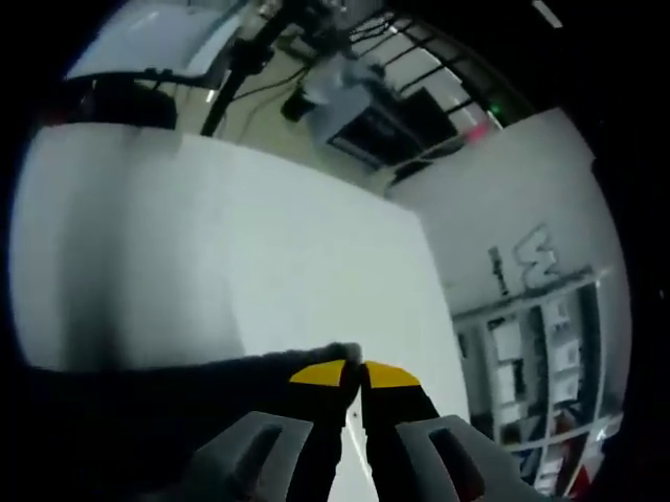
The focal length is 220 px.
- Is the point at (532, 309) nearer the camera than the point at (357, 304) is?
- No
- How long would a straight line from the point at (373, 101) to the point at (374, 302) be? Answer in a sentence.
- The vector from the point at (373, 101) to the point at (374, 302) has a length of 170.2 centimetres.
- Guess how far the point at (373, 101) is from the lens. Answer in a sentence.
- In camera coordinates, the point at (373, 101) has a depth of 145.0 centimetres.
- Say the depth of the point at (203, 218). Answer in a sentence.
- The distance between the camera and the point at (203, 218) comes out to 23.2 centimetres.
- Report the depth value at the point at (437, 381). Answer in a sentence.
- The image puts the point at (437, 381) at a depth of 52.5 centimetres.
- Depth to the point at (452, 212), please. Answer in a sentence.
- The point at (452, 212) lies at roughly 223.0 centimetres from the camera.
